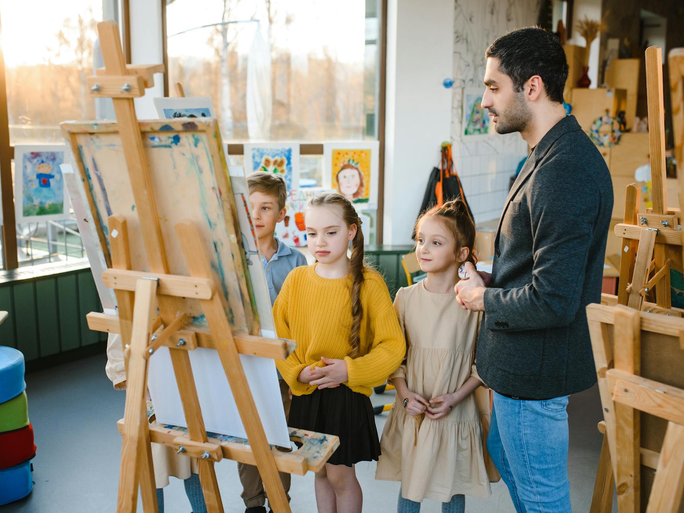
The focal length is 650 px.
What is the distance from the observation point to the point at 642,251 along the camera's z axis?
70.2 inches

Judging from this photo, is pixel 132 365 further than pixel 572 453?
No

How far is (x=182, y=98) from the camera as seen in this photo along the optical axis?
164 centimetres

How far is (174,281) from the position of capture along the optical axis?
1.37 metres

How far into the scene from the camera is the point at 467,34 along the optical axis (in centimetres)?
489

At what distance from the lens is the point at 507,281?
5.06 feet

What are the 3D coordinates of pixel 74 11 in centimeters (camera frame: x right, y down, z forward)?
(-160, -146, 386)

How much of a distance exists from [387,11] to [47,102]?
2330 millimetres

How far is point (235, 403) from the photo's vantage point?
58.1 inches

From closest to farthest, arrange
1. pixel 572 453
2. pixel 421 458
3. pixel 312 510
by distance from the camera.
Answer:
pixel 421 458 → pixel 312 510 → pixel 572 453

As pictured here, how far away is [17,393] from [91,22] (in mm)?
2463

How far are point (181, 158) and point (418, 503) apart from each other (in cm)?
120

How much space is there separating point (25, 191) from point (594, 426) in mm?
3345

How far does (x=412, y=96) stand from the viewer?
4590 millimetres

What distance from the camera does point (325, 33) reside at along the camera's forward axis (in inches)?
176

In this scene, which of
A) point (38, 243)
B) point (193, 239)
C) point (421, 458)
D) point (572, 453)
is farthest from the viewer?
point (38, 243)

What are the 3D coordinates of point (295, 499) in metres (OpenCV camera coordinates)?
(-0.18, 0.94, 2.51)

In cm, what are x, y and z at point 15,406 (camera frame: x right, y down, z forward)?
(-124, 57, 245)

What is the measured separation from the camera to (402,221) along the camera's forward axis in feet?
15.6

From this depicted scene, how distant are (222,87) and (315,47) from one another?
28.9 inches

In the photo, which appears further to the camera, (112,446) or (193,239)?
(112,446)

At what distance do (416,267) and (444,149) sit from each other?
139cm

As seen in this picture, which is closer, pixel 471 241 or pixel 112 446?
pixel 471 241
